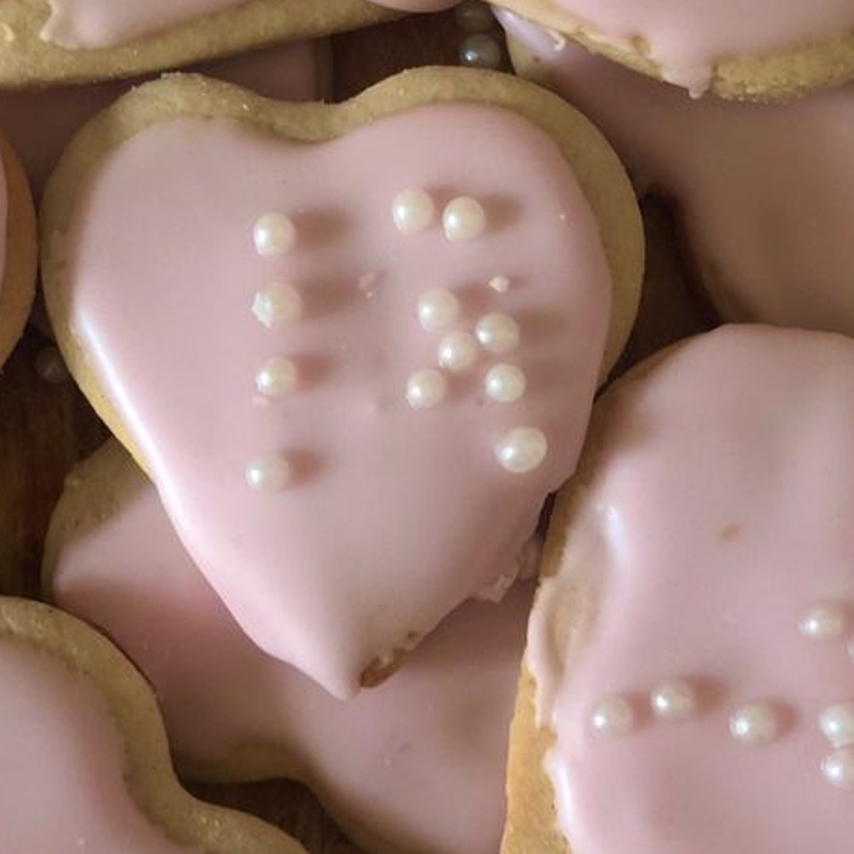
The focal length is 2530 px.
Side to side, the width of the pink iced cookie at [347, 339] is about 6 centimeters.
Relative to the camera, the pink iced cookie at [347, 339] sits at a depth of 27 centimeters.
